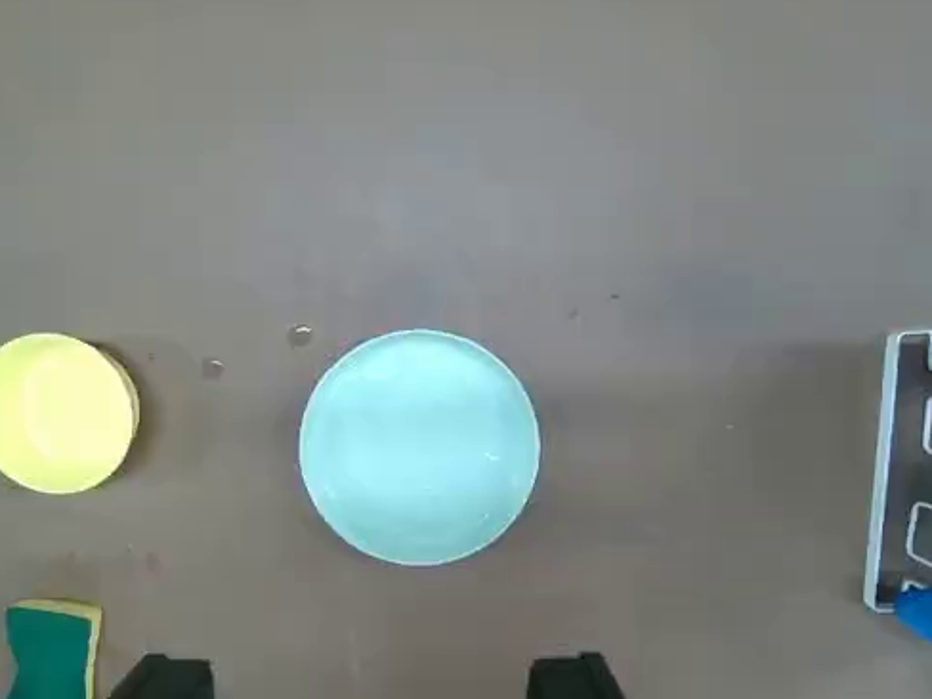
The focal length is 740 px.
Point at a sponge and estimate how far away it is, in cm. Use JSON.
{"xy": [54, 631], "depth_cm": 60.1}
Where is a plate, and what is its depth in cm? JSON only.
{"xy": [419, 440], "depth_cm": 58.2}
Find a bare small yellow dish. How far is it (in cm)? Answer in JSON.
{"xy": [54, 402], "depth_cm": 57.4}
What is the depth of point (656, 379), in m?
0.574
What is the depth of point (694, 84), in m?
0.534
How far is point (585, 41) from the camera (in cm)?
53.0
